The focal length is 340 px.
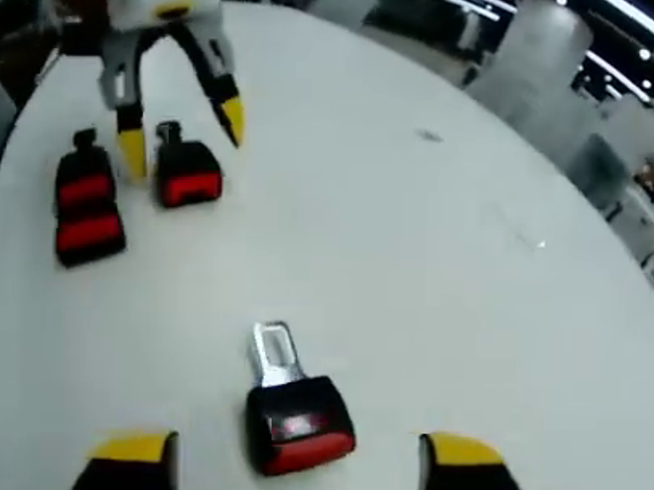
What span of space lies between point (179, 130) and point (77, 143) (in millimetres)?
114

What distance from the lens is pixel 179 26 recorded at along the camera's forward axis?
20.6 centimetres

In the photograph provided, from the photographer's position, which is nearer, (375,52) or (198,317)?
(198,317)

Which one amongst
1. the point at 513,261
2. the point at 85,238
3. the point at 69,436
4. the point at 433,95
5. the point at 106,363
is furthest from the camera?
the point at 433,95

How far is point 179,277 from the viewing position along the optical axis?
0.694ft

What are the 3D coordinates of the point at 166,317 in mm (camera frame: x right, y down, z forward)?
(-98, 43, 188)

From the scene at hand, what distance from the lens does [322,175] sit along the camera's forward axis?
0.348 metres

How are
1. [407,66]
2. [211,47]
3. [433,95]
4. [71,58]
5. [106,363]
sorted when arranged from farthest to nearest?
[407,66], [433,95], [71,58], [211,47], [106,363]

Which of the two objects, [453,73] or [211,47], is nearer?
[211,47]

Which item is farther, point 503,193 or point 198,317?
point 503,193

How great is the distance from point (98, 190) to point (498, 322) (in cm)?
35.6

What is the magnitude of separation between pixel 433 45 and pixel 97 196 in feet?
17.554

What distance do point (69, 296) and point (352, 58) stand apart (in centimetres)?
92.1

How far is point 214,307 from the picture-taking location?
20.5 cm

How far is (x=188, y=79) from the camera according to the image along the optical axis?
464mm

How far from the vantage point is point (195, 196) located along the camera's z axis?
10.08 inches

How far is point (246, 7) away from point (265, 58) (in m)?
1.117

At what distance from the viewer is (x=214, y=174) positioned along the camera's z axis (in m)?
0.256

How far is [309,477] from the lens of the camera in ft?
0.487

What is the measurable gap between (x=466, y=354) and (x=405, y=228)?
0.135 meters

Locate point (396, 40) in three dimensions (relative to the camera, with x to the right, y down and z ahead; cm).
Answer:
(111.2, -306.8, 437.1)

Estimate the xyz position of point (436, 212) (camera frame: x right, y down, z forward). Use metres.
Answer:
(0.123, -0.038, 0.369)

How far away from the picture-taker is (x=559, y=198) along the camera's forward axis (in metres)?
0.640
